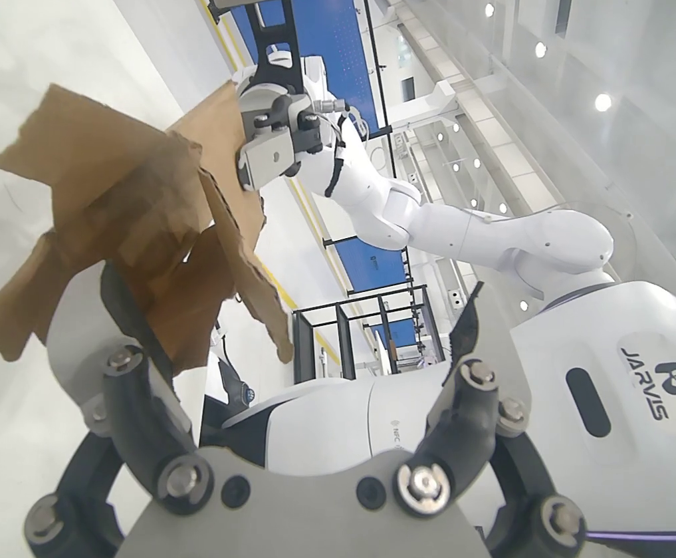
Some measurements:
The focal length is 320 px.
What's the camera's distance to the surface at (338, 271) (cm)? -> 467.4 centimeters
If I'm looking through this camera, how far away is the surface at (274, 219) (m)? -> 2.665 meters
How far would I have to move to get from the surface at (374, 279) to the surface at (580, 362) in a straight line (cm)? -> 425.7 centimeters
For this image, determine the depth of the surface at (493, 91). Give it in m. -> 5.232 meters
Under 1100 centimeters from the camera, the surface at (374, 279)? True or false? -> true
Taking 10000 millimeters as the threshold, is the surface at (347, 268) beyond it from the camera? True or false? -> false
